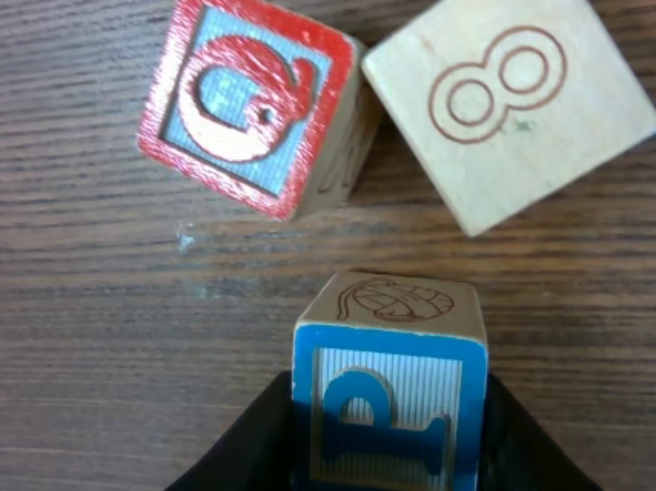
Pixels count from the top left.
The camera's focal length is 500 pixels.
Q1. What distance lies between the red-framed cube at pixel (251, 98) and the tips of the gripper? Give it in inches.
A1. 2

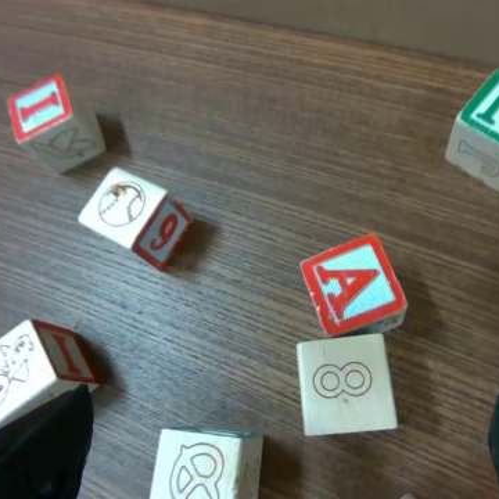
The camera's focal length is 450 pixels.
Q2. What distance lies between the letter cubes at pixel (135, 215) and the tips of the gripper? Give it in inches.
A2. 5

